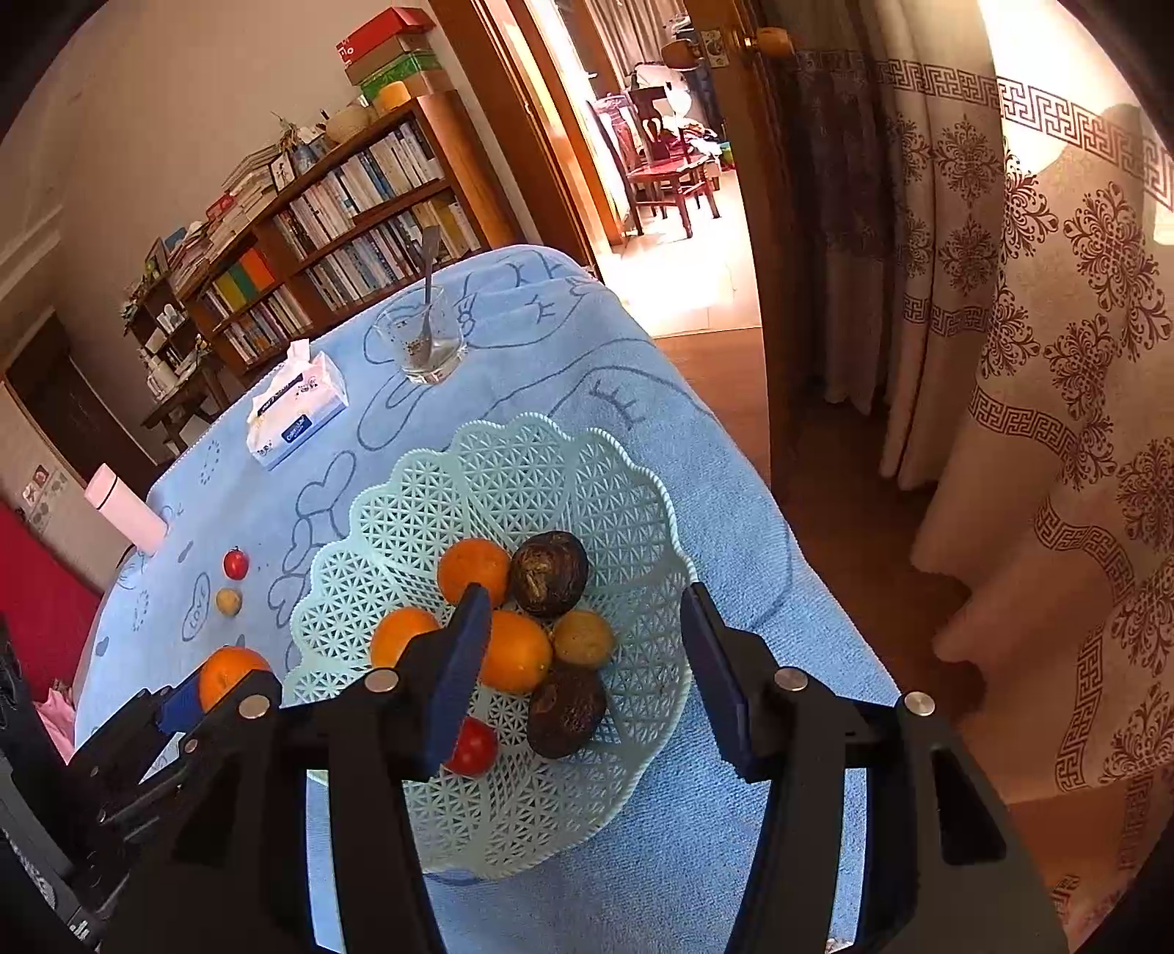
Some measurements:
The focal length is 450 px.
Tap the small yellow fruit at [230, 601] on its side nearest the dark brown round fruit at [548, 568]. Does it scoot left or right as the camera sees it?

Left.

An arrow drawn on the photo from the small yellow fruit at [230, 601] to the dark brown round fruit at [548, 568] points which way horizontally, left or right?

Right.

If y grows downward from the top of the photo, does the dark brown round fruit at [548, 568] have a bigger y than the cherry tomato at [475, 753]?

No.

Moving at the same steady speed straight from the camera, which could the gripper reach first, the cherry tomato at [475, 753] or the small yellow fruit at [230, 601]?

The cherry tomato.

